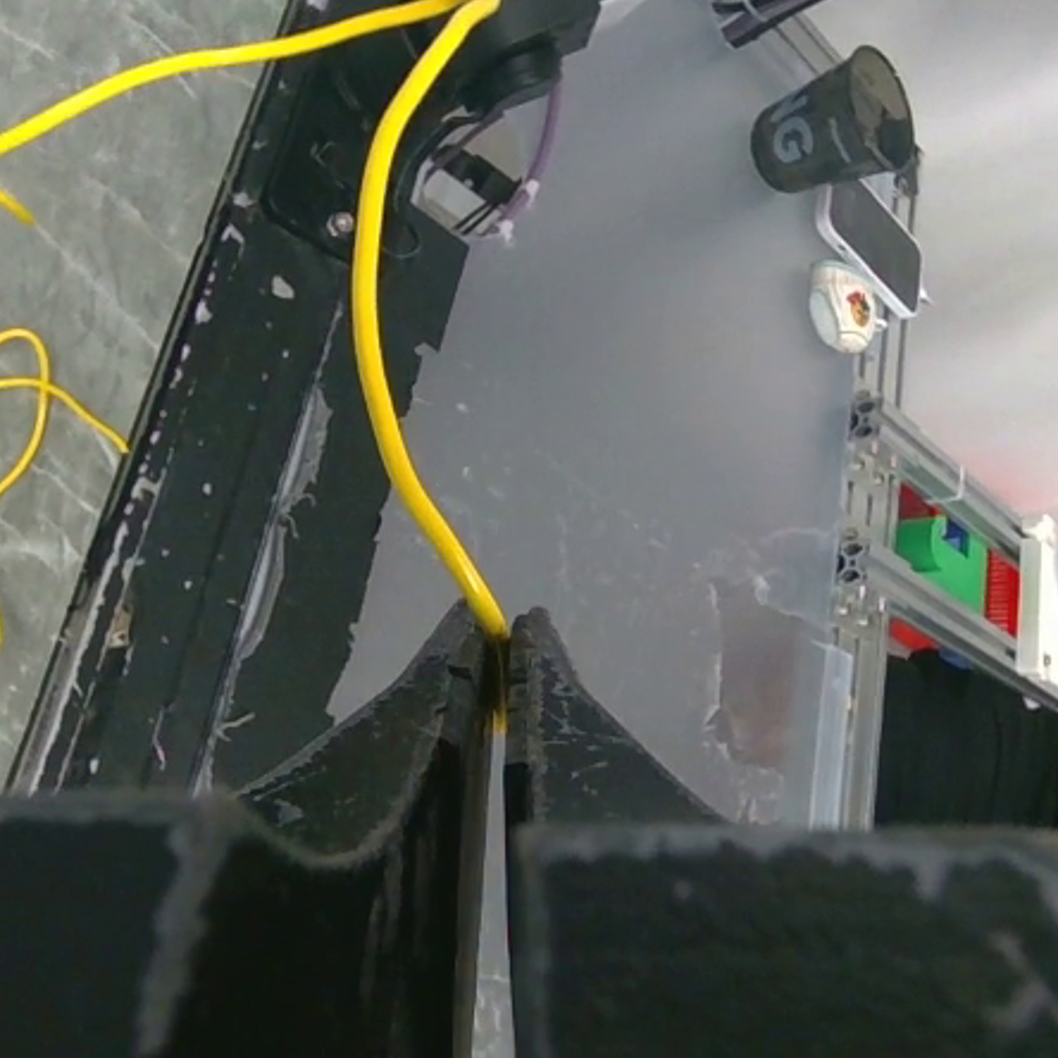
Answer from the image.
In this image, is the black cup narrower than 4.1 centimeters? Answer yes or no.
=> no
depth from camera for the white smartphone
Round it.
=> 82 centimeters
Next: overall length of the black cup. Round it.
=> 11 centimeters
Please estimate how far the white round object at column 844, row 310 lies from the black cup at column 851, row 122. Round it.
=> 14 centimeters
